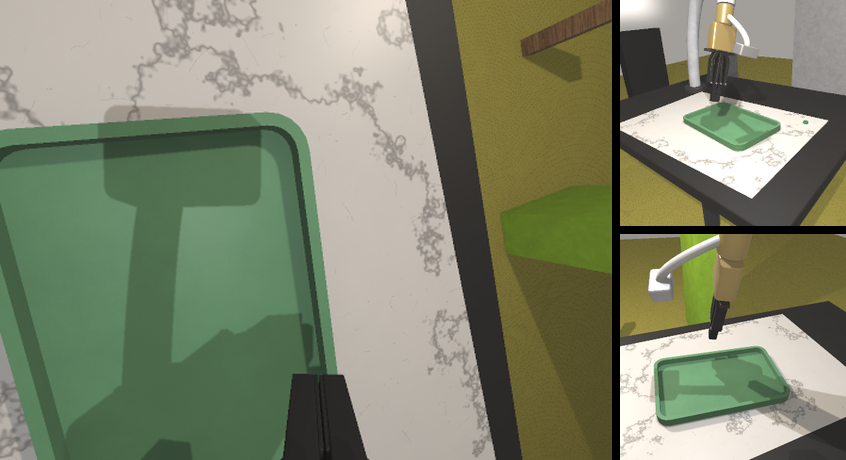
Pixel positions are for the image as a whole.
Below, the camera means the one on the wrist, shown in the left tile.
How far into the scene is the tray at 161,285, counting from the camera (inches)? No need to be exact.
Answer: approximately 8 inches
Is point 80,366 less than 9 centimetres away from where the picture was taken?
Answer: no
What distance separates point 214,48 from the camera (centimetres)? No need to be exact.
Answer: approximately 19 centimetres
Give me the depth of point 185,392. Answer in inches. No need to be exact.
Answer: approximately 8 inches
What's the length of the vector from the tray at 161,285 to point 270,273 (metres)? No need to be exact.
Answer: approximately 0.07 metres
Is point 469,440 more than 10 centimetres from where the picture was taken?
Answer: yes
